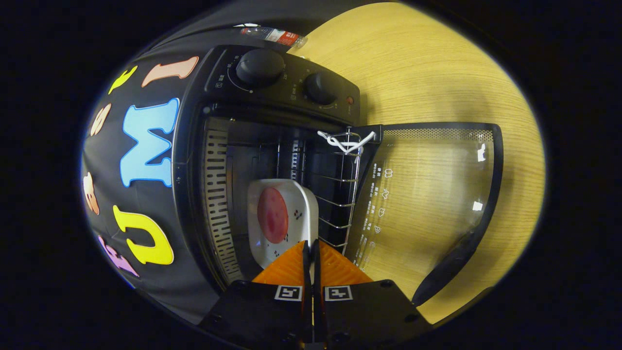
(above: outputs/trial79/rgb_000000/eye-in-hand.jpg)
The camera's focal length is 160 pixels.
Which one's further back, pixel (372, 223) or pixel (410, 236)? pixel (372, 223)
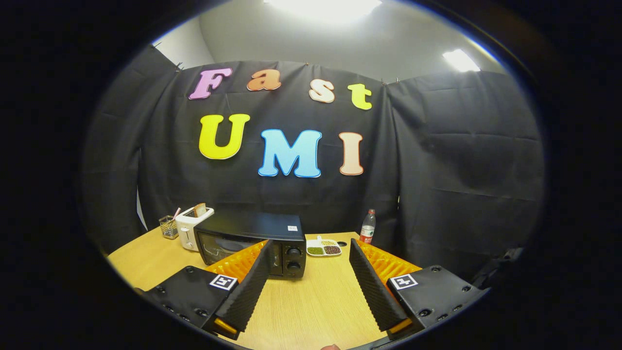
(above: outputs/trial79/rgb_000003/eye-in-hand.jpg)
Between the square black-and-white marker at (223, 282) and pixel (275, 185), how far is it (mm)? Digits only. 792
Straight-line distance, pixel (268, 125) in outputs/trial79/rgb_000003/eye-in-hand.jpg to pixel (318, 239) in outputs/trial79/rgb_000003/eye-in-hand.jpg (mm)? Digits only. 746
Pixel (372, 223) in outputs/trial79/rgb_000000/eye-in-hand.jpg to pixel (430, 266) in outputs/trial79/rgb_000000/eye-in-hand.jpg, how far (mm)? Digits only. 91
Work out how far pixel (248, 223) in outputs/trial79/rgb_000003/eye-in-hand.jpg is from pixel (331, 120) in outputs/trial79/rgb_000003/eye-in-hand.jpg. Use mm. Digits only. 818
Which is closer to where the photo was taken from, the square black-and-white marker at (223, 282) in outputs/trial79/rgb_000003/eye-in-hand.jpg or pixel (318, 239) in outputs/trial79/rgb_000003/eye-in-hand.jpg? square black-and-white marker at (223, 282) in outputs/trial79/rgb_000003/eye-in-hand.jpg
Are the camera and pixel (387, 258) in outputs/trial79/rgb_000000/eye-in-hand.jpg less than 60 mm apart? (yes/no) no
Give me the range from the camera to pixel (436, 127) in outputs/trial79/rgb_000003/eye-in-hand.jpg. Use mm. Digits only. 656
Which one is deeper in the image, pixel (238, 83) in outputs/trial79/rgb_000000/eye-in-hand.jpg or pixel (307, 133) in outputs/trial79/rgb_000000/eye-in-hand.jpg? pixel (307, 133) in outputs/trial79/rgb_000000/eye-in-hand.jpg
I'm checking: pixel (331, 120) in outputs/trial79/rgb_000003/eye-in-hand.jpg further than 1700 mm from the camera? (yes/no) no
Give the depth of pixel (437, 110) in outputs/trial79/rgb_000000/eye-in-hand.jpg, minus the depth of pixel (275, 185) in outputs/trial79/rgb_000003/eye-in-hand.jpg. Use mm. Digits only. -729
